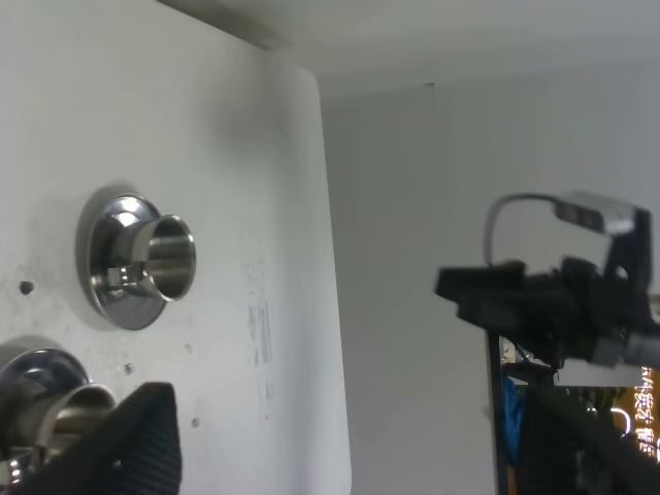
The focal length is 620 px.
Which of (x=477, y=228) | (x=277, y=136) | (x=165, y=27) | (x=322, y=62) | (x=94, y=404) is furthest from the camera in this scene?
(x=477, y=228)

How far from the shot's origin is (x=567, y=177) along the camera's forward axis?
1.353 meters

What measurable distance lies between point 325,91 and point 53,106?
1.007 metres

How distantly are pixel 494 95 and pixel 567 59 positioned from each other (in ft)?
0.543

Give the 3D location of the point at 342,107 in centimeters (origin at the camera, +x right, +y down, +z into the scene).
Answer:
(1.6, -33.0, 143.8)

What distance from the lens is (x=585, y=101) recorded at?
4.331ft

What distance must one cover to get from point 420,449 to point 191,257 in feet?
3.906

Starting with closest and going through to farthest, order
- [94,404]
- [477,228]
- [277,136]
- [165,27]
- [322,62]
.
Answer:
[94,404] < [165,27] < [277,136] < [322,62] < [477,228]

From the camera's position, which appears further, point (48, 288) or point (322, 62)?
point (322, 62)

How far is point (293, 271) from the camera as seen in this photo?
2.418 ft

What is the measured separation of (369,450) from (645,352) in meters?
1.186

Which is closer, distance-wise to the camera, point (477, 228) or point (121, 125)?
point (121, 125)

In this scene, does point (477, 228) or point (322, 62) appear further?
point (477, 228)

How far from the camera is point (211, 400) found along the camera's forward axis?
1.771 feet

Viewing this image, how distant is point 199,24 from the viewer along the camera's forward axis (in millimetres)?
550

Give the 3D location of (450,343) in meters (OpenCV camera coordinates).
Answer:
(0.265, 0.214, 1.453)

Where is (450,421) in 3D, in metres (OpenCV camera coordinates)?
(0.268, 0.398, 1.473)

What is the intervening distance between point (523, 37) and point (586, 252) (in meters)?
0.534

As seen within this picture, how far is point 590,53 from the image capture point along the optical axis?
3.978 feet

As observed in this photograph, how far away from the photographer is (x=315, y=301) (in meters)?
0.804

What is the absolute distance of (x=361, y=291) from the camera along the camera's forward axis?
4.857 ft

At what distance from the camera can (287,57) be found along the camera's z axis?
3.203 ft
